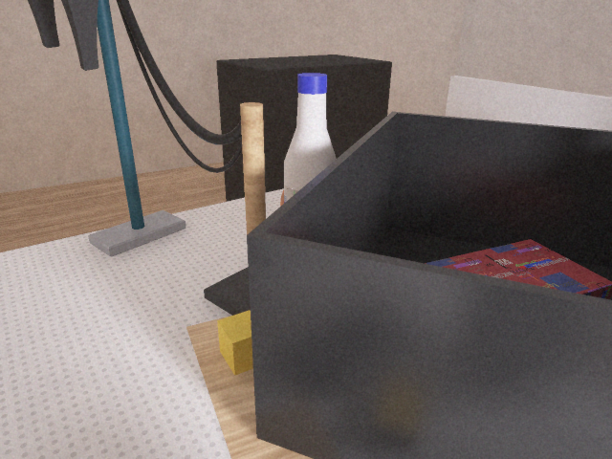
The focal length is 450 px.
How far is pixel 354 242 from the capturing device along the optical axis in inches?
19.30

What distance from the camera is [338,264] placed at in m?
0.248

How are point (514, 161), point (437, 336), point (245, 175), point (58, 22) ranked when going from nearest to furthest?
point (437, 336)
point (245, 175)
point (514, 161)
point (58, 22)

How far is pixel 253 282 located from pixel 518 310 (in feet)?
0.483

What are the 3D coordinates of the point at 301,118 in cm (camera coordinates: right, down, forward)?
(-0.4, -11.6, 46.8)

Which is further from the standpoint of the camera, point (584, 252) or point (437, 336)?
point (584, 252)

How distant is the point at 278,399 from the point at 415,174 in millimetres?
395

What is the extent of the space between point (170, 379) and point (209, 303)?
0.372ft

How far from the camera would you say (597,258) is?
0.569 metres

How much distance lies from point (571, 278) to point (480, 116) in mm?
567

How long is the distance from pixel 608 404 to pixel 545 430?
0.036m

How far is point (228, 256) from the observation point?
58.8 cm

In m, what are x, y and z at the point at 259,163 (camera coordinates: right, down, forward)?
(-0.043, -0.061, 0.415)

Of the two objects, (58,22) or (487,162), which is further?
(58,22)

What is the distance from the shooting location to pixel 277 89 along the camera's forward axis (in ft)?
6.185

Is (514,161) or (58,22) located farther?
(58,22)

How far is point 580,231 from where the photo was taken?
56.4 cm

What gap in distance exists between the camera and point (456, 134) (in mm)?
572

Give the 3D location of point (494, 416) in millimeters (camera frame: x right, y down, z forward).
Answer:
(104, 103, 250)

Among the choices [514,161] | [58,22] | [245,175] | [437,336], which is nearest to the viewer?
[437,336]

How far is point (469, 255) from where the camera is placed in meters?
0.499

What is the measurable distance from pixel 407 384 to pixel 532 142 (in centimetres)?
40.2

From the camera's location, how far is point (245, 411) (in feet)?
1.182
